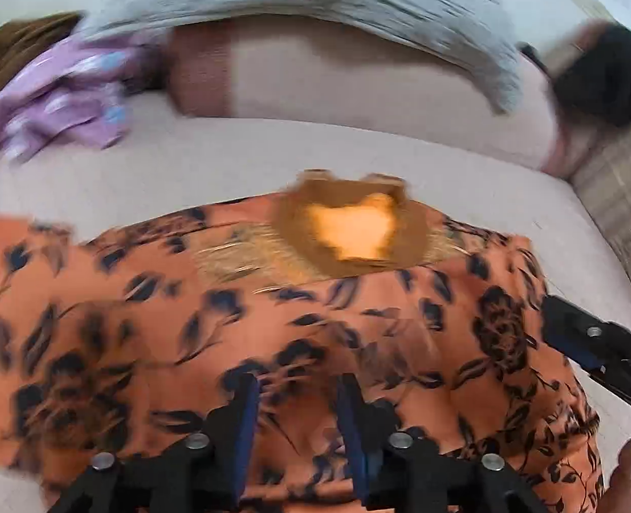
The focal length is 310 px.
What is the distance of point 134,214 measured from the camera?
24.5 cm

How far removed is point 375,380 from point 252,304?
96 mm

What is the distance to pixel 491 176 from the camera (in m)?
0.444

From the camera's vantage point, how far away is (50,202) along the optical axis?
0.232 m

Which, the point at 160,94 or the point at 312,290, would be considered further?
the point at 160,94

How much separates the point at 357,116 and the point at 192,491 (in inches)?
18.71

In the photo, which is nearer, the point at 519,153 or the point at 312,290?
the point at 312,290

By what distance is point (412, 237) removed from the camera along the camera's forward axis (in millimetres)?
275

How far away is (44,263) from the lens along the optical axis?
0.168 metres

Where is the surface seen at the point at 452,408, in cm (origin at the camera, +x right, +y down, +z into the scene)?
(10.1, 10.5, 18.9)

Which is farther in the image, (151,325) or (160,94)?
(160,94)

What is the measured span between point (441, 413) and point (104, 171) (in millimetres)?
384

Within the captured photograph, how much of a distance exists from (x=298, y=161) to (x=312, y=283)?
171 mm

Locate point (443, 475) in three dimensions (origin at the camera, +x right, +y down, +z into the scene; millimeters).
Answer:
(33, 52, 58)

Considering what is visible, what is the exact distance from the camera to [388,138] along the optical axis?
1.407 ft

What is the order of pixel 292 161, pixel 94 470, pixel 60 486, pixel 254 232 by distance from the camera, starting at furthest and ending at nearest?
pixel 292 161, pixel 254 232, pixel 60 486, pixel 94 470

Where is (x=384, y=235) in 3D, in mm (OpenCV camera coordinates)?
(60, -19, 270)

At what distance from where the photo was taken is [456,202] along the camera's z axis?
1.181 ft

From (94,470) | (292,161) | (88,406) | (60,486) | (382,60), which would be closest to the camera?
(94,470)

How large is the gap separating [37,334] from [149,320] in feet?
0.275

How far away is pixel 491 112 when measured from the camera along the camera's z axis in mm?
445

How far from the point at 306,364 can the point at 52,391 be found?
16.6 cm

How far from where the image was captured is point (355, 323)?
0.203m
